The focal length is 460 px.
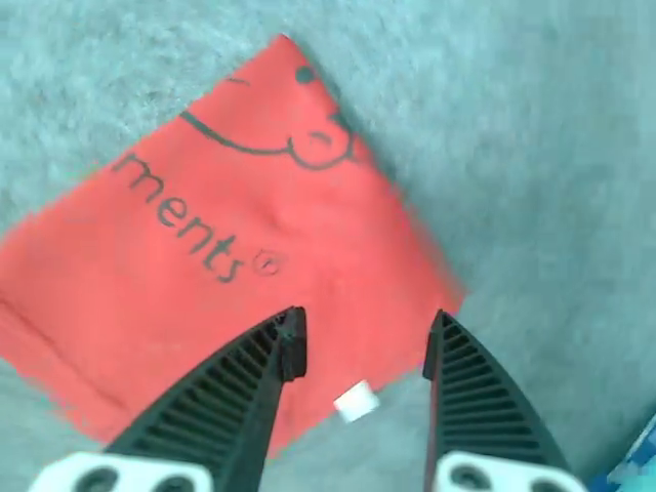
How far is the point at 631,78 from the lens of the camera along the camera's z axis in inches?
9.00

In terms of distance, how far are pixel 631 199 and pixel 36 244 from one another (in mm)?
283

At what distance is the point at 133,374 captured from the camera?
21.5 cm

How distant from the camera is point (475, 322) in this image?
0.227 meters

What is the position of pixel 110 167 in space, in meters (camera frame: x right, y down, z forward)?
(-0.102, -0.035, 0.208)

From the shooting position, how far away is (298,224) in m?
0.217

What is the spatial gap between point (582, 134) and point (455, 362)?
6.76 inches

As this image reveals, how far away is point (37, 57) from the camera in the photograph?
20.2 cm

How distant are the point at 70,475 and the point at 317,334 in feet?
0.503

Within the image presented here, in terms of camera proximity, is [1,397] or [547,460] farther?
[1,397]

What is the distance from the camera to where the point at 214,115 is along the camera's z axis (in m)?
0.210

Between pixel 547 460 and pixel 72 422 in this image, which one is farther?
pixel 72 422

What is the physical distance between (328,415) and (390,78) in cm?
16.3

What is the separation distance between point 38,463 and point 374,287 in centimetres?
17.7

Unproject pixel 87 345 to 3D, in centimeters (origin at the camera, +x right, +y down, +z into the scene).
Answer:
(-11.5, 4.6, 21.3)

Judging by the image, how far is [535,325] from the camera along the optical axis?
0.229 m

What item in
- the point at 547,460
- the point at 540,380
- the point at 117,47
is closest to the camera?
the point at 547,460

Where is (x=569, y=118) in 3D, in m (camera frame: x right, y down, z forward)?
(0.112, -0.062, 0.226)

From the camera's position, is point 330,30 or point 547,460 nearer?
point 547,460

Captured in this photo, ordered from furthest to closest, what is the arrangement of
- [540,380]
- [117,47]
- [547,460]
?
1. [540,380]
2. [117,47]
3. [547,460]

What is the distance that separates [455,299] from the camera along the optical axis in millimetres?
226

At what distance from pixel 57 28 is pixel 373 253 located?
6.78 inches

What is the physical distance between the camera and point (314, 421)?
0.224 m
